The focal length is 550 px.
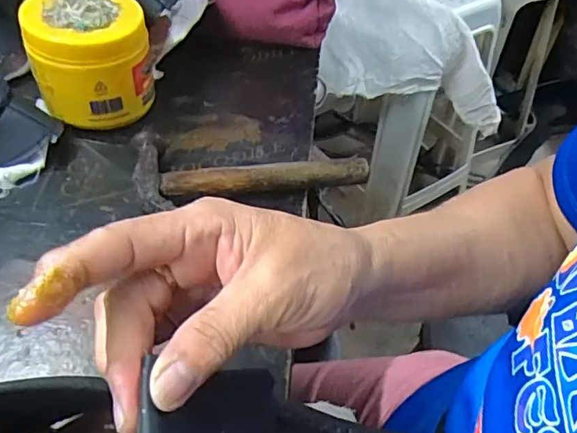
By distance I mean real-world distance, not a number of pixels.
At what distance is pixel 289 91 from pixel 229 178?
0.528 feet

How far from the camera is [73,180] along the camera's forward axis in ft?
1.473

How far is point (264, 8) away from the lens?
1.871 ft

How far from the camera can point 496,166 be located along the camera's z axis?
1.585m

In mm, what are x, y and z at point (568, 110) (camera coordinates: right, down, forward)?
(886, -335, 1681)

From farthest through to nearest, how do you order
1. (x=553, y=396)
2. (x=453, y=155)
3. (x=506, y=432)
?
(x=453, y=155), (x=506, y=432), (x=553, y=396)

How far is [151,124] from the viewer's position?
500 mm

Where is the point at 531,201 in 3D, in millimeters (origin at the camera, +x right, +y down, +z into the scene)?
(153, -9, 337)

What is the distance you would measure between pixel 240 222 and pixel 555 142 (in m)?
1.653

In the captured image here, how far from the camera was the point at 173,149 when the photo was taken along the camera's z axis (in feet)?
1.582

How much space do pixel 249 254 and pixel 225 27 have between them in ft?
1.366

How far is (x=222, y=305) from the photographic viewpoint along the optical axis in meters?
0.216

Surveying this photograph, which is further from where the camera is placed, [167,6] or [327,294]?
[167,6]

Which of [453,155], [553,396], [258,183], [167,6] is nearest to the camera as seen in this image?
[553,396]

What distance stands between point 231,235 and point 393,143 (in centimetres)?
95.1

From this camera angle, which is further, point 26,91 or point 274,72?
point 274,72

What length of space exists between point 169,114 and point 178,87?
0.036 m

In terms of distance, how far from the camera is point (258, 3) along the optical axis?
1.868 ft

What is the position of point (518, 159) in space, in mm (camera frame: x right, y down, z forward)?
(690, -171, 1599)

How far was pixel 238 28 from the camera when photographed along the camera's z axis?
1.911 feet

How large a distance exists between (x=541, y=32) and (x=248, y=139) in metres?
1.214

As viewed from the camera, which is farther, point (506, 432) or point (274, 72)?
point (274, 72)

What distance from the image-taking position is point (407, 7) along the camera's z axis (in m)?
1.005
